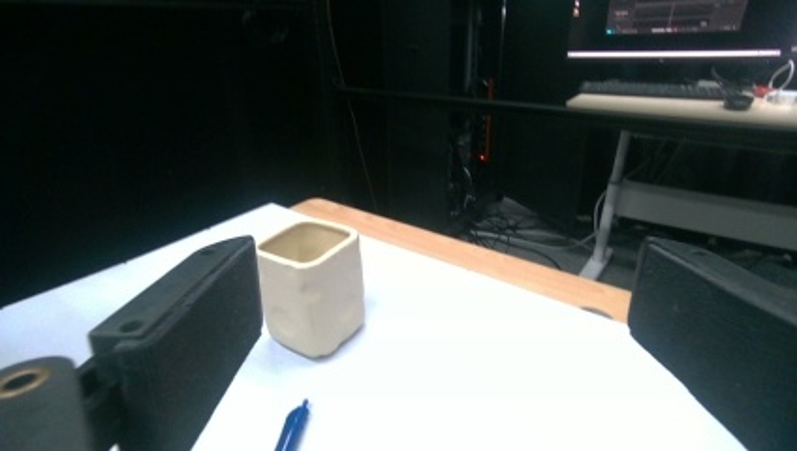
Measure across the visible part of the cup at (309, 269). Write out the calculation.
True size ≈ 13.4 cm
Edges: (304, 220), (320, 355)
Size in pixels = √((320 − 304)² + (355 − 220)²) = 136 px
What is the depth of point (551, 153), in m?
1.84
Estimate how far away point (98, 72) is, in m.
0.91
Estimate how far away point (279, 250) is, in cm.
40.3
